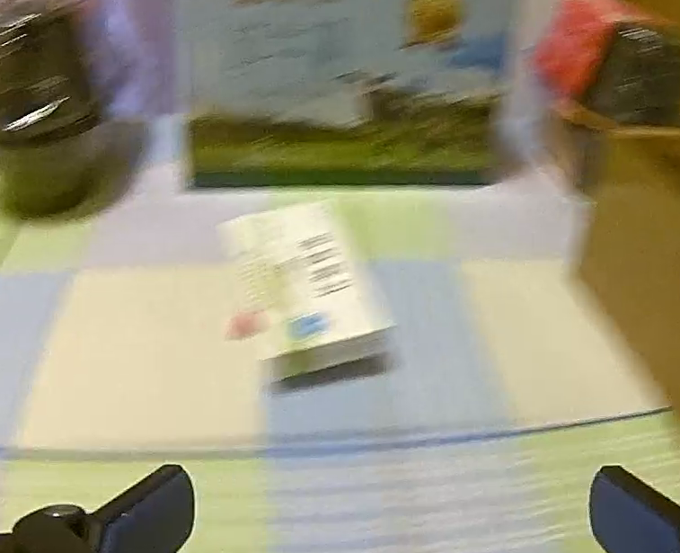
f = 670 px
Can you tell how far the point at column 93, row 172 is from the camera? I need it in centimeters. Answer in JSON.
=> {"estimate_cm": 55.7}
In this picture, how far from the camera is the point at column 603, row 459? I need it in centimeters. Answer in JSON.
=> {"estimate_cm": 35.9}
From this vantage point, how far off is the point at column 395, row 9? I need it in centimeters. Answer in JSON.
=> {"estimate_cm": 49.9}
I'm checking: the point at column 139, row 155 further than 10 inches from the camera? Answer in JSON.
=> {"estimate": true}
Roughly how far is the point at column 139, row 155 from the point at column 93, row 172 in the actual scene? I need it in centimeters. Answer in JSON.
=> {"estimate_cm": 7.9}
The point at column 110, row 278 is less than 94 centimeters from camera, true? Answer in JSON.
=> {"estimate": true}
